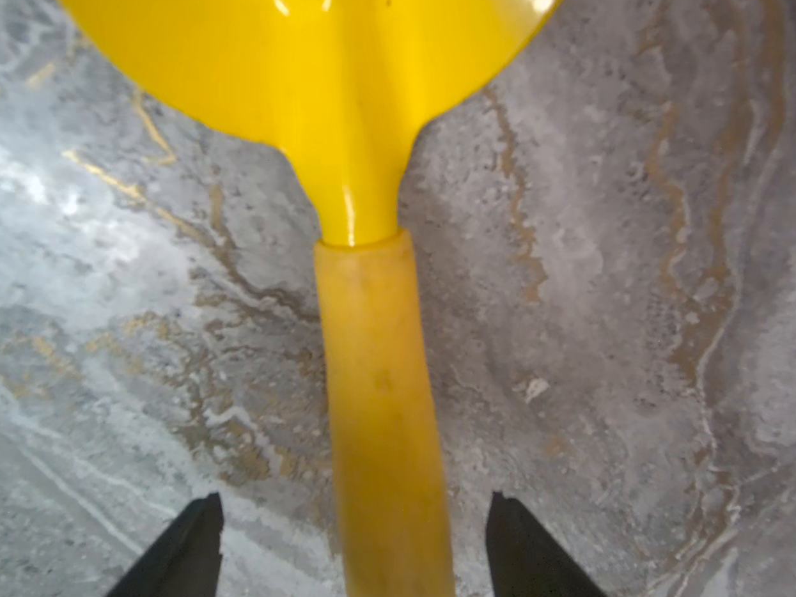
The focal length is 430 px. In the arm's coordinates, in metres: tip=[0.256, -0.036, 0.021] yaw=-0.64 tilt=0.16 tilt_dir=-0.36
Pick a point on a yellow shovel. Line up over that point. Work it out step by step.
Yellow shovel: at (312, 22)
Where the gripper would land: (360, 521)
Offset right in the image: about -0.006 m
Offset up in the image: about 0.092 m
Image right, in the arm's axes = (cos(yaw), sin(yaw)) = (cos(-0.64), sin(-0.64)) = (0.802, -0.597)
Image up, in the arm's axes = (-sin(yaw), cos(yaw)) = (0.597, 0.802)
Move = offset right * image right + offset up * image up = -0.006 * (0.802, -0.597) + 0.092 * (0.597, 0.802) = (0.050, 0.077) m
Target = tip + move = (0.256, -0.036) + (0.050, 0.077) = (0.306, 0.041) m
Distance to move = sqrt(0.050^2 + 0.077^2) = 0.092 m
Lined up before the move (within 0.02 m)? 0.092 >= 0.02, so no
